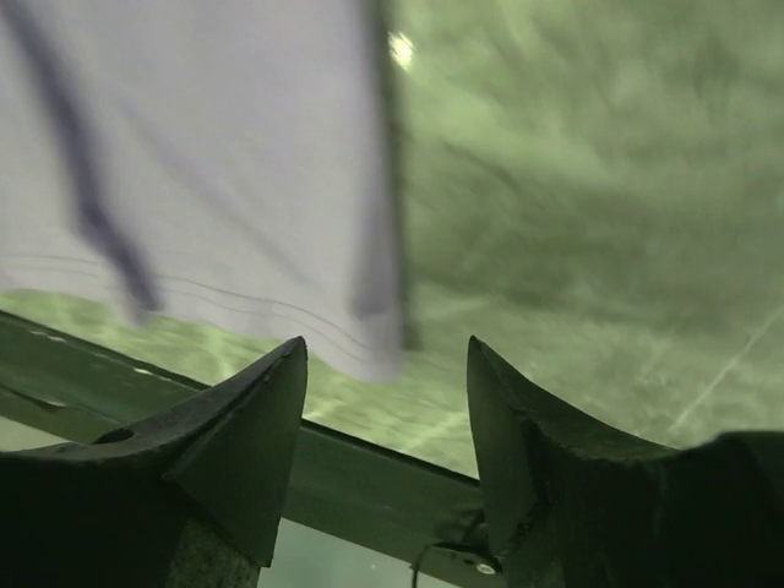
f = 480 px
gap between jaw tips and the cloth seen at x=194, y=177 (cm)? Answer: 9.2
